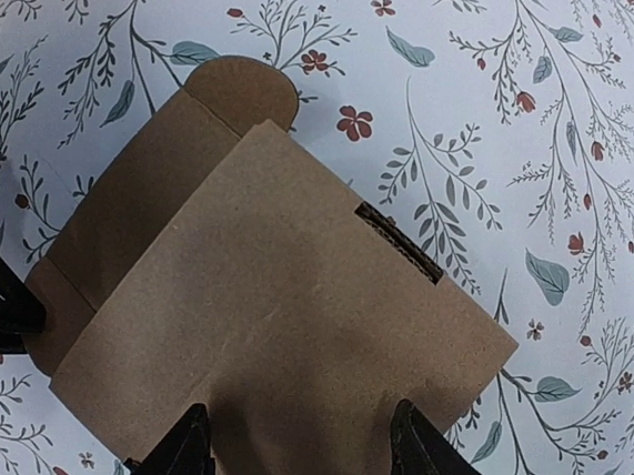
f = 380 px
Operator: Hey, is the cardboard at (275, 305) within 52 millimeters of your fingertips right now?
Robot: Yes
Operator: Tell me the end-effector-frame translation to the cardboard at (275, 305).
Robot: 6 millimeters left, 28 millimeters up, 17 millimeters forward
